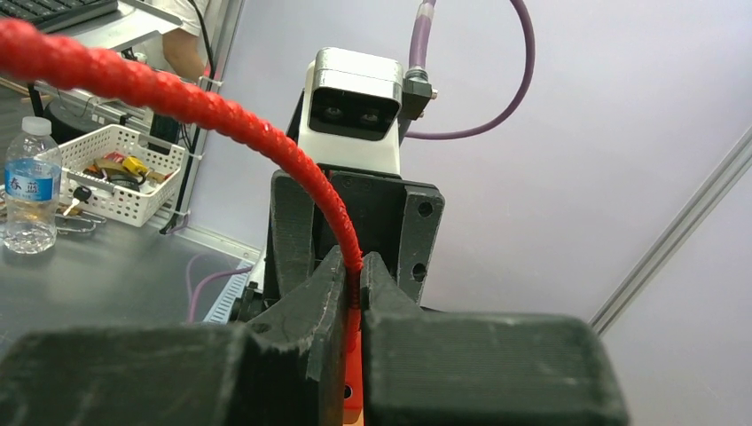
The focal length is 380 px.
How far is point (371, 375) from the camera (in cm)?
3.2
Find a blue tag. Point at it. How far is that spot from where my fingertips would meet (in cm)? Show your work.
Where the fingertips would meet: at (356, 257), depth ≈ 14.9 cm
Blue tag: at (32, 175), depth ≈ 55.5 cm
Ahead = object depth - fingertip depth = 55.5 - 14.9 = 40.6 cm
Right of the fingertips ≈ -49.5 cm
Down from the fingertips ≈ -7.0 cm
Straight-line distance = √(ahead² + right² + down²) = √(40.6² + (-49.5)² + (-7.0)²) = 64.4 cm
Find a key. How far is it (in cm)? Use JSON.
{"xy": [82, 194], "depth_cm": 72.1}
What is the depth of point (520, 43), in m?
0.701
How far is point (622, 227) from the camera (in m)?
0.842
